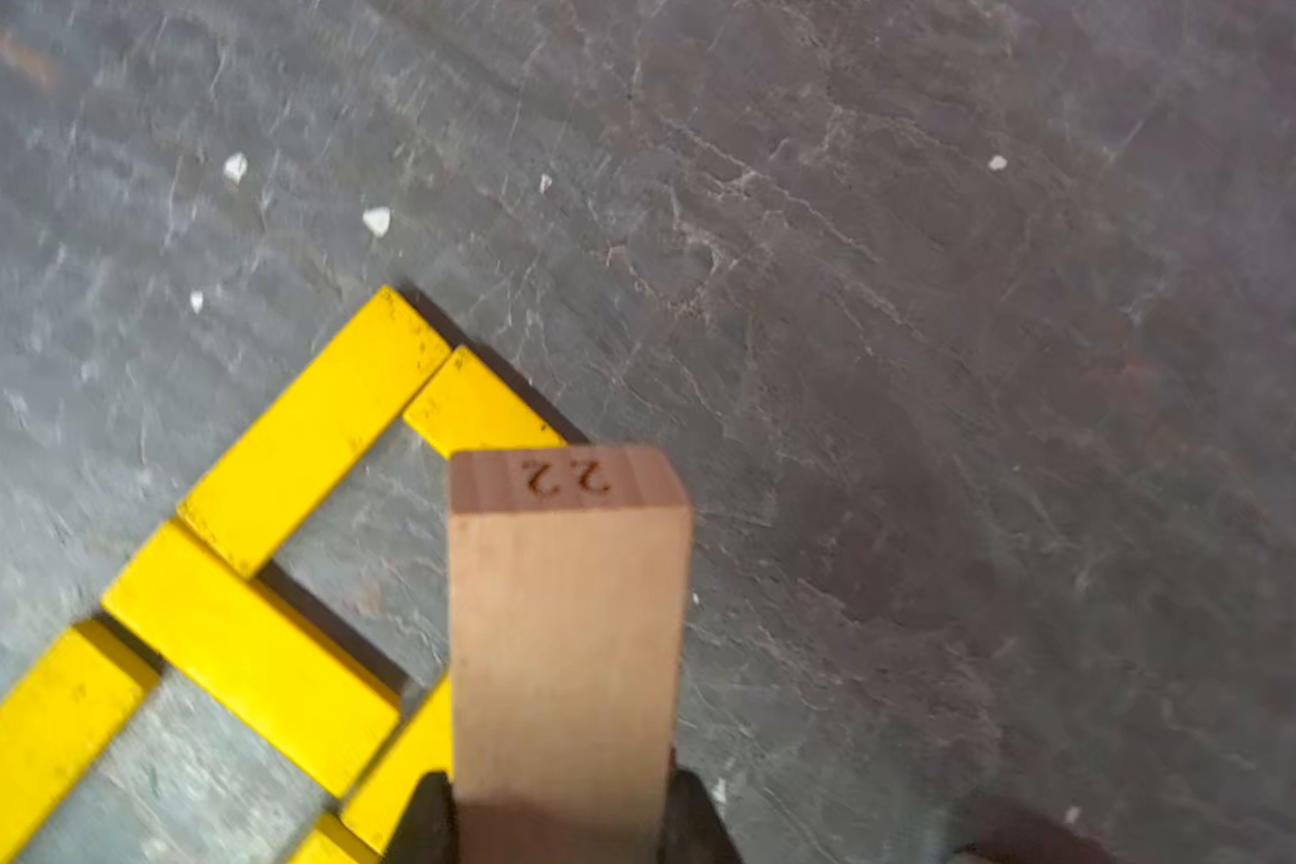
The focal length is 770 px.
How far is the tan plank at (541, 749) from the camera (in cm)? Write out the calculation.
Physical size ≈ 2.5 cm
Opposite edges: (453, 748), (672, 751)
Apparent size = √((672 - 453)² + (751 - 748)²) = 219 px
Distance = focal length × physical size / apparent size = 770 × 2.5 / 219 = 8.8 cm
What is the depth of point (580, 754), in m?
0.086
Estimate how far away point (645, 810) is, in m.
0.089
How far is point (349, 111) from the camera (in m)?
0.267
